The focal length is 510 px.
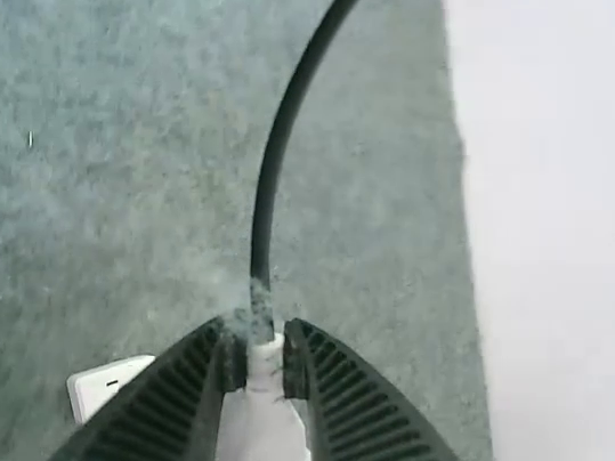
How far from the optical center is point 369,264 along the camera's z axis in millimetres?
429

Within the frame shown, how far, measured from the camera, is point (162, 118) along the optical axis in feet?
1.108

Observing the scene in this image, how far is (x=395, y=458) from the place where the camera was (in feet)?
0.289

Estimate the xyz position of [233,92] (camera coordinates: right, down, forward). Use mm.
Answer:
(-53, -98, 369)

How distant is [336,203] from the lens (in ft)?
1.377

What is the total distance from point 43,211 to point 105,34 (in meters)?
0.118

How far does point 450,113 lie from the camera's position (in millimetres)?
506

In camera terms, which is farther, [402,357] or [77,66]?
[402,357]

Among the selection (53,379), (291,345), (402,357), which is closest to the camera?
(291,345)

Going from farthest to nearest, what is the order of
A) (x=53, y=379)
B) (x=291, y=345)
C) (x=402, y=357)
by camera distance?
(x=402, y=357)
(x=53, y=379)
(x=291, y=345)

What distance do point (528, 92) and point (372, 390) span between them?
462mm

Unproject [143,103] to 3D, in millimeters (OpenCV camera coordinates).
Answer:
(-105, -81, 332)

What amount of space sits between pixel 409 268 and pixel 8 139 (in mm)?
315

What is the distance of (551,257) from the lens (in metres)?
0.473

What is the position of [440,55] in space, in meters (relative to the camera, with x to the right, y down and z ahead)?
(0.131, -0.171, 0.513)

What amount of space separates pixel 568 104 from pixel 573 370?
0.236 m

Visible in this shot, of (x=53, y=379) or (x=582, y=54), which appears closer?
(x=53, y=379)

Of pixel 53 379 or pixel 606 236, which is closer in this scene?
pixel 53 379

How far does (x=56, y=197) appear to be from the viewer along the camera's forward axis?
0.299m

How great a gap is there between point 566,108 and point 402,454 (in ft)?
1.499

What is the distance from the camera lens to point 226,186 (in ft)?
1.173

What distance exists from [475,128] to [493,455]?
0.333 meters

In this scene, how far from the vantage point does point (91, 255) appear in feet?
1.001
